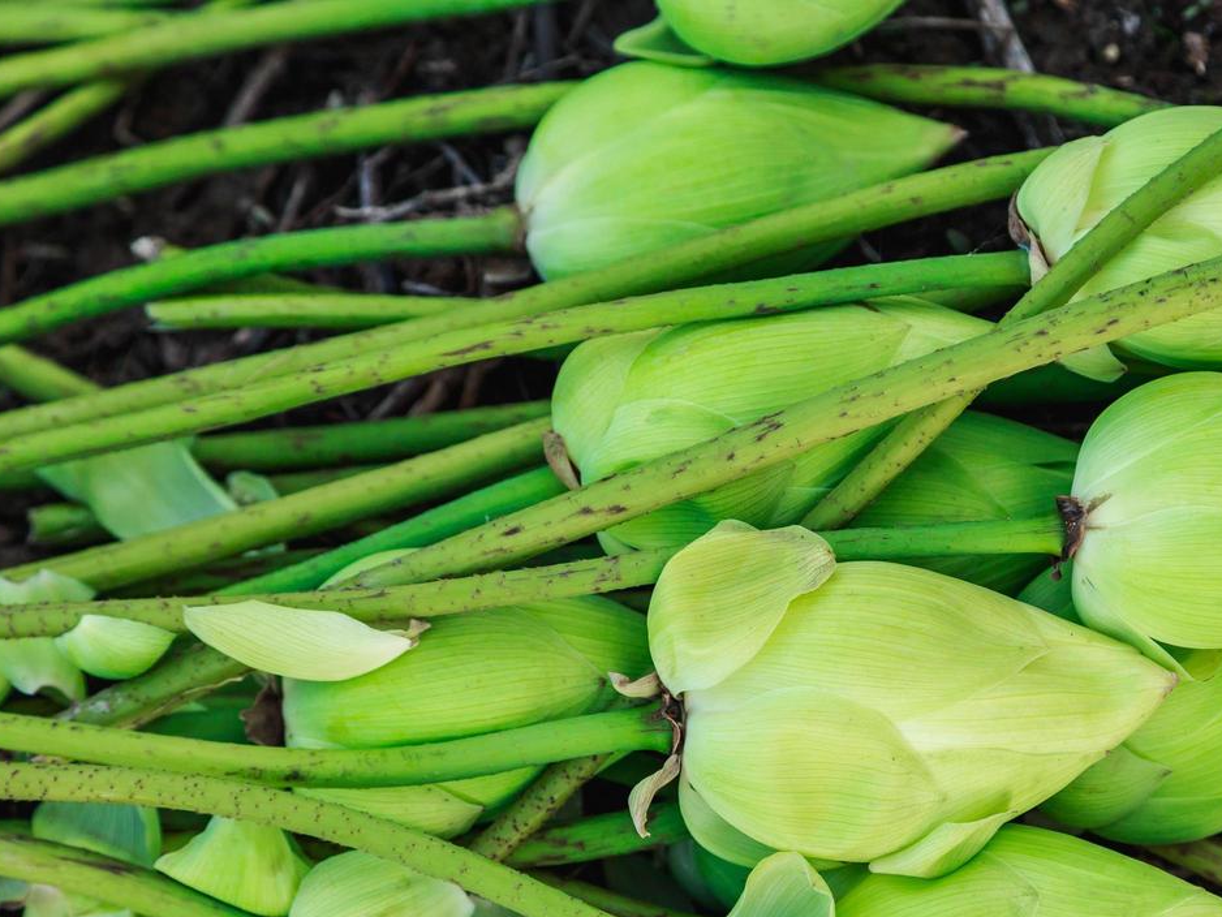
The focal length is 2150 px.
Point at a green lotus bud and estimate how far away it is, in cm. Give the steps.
Location: (874, 702)
Edges: (659, 672), (1127, 733)
Span in the image = sqrt((1127 - 659)**2 + (733 - 672)**2) = 472 px
Actual span ~ 8.3 cm
Depth = focal length * actual span / span in the image = 2150 * 8.3 / 472 = 37.8 cm
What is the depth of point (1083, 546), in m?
0.393
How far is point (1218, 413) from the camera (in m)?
0.390
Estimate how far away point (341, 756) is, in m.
0.396
